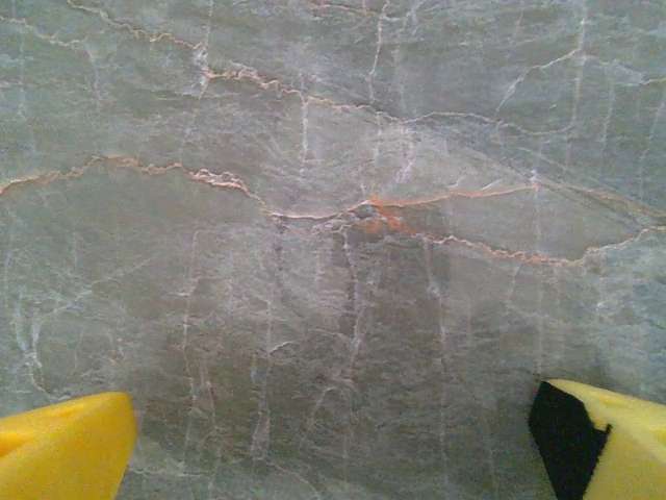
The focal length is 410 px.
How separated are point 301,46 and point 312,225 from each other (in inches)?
1.75

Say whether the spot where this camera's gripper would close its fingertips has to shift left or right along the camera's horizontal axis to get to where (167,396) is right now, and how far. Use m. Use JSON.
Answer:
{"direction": "left", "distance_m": 0.043}

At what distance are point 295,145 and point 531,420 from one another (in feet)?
0.28

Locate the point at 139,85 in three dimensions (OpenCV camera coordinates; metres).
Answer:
(-0.049, -0.043, 0.107)

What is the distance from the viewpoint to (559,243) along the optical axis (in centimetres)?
9.3

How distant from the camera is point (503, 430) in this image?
94 mm

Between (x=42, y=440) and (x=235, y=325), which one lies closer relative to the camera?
(x=42, y=440)

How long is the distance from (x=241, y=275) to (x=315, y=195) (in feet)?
0.09

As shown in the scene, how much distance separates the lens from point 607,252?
3.60 inches

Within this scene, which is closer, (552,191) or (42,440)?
(42,440)

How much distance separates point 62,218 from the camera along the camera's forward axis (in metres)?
0.11

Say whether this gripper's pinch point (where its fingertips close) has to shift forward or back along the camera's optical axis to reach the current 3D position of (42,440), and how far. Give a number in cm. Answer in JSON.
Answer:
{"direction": "back", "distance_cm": 2.5}

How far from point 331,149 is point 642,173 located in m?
0.07

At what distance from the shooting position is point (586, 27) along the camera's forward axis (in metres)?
0.09

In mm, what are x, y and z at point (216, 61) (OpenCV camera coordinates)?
(-28, -48, 104)

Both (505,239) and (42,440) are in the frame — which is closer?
(42,440)

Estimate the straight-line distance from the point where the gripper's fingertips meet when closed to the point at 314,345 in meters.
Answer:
0.01

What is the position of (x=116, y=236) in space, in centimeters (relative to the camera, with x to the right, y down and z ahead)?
(-5.6, -0.4, 10.7)

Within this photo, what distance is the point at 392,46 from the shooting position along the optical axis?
0.321 feet

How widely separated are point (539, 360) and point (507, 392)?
1.0 cm

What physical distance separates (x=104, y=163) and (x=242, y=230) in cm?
4.2

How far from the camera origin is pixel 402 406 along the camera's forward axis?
0.10 meters

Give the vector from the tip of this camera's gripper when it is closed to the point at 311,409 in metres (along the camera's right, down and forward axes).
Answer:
(-0.005, 0.004, 0.007)

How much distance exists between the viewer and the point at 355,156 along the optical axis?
0.10m

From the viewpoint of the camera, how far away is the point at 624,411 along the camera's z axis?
0.238ft
